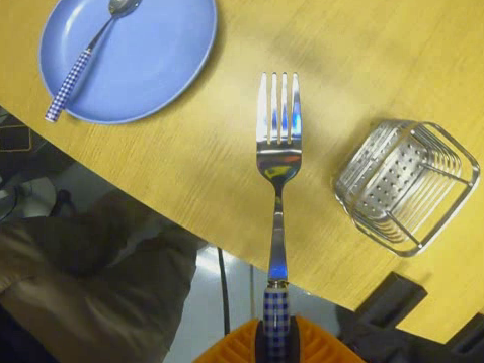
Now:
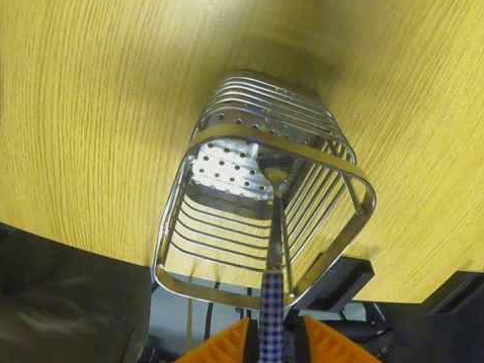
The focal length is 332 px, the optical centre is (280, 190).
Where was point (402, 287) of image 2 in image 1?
[438, 320]
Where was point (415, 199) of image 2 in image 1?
[463, 236]
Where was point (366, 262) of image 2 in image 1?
[419, 287]
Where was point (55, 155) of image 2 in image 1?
[230, 144]
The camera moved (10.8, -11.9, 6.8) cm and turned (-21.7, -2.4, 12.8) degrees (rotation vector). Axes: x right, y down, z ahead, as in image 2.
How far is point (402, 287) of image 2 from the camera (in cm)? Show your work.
In image 1: (438, 320)
Lens distortion: too large to triangulate
Depth by eye ≈ 32.2 cm
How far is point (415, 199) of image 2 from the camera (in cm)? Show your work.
In image 1: (463, 236)
Lens distortion: too large to triangulate
Depth by eye ≈ 23.9 cm
